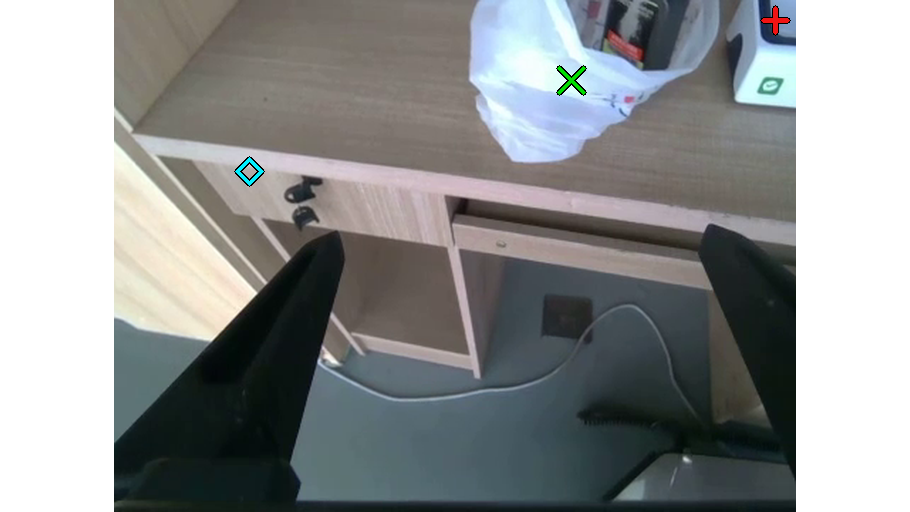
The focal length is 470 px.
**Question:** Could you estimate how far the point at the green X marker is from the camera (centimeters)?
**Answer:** 35.0 centimeters.

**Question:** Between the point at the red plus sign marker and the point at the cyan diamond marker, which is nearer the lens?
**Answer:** The point at the red plus sign marker.

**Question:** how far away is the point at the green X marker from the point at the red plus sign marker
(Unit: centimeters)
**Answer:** 23.9 centimeters.

